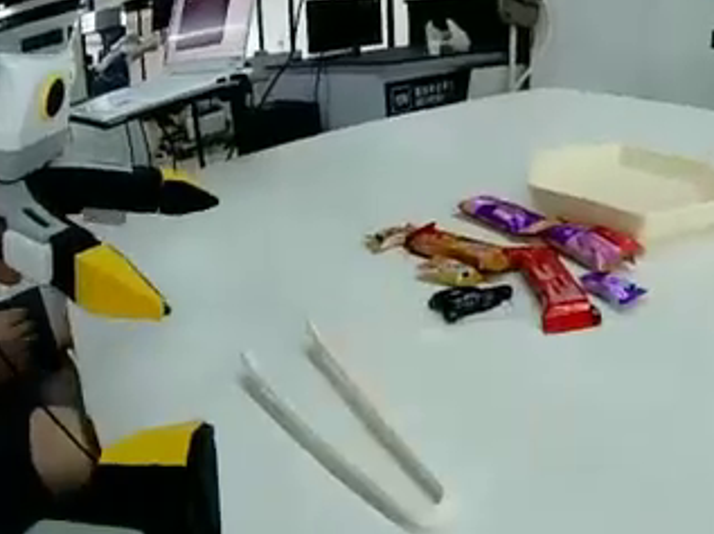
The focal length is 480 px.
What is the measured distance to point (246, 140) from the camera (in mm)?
904

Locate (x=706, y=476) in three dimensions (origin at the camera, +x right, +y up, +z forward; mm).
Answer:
(137, -94, 145)

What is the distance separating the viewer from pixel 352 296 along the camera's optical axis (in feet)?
1.065

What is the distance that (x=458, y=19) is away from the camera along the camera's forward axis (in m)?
2.919

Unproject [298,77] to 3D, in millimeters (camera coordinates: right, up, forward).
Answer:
(-401, 1122, 2720)

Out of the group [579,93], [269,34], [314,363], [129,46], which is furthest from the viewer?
[269,34]

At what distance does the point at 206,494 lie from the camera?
3.54 inches

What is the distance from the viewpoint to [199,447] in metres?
0.100

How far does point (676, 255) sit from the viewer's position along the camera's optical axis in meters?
0.302

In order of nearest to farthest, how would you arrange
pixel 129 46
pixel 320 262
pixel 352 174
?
pixel 320 262 < pixel 352 174 < pixel 129 46

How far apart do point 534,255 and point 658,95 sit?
9.208 feet

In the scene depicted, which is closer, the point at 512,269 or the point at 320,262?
the point at 512,269

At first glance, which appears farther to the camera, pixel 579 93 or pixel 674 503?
pixel 579 93

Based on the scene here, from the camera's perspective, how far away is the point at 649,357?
21.8 cm

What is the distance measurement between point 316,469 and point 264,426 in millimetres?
40

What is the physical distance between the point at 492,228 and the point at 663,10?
9.122 feet

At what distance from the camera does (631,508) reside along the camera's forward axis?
0.479 feet

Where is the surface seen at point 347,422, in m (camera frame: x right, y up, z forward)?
(-0.007, -0.075, 0.222)

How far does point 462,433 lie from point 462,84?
8.543 feet

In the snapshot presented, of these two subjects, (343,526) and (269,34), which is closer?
(343,526)

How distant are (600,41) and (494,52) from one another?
2.212 feet

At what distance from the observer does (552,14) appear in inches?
97.07

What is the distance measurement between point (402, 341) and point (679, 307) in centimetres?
17.7
